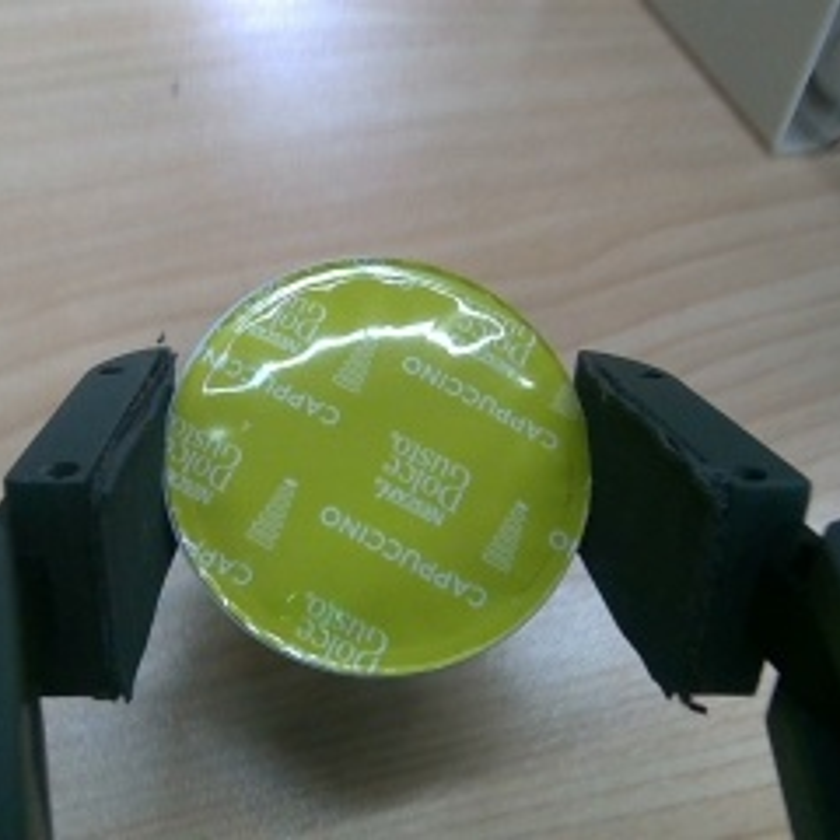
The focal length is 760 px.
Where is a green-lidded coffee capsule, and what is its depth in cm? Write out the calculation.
Pixel: (379, 442)
Endpoints: (166, 467), (586, 467)
Size in pixels = 586 - 166 = 420 px
Physical size ≈ 4.9 cm
Depth = focal length · physical size / size in pixels = 760 · 4.9 / 420 = 8.9 cm
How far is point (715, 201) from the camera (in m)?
0.187
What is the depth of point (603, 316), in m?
0.166
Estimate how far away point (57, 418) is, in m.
0.080
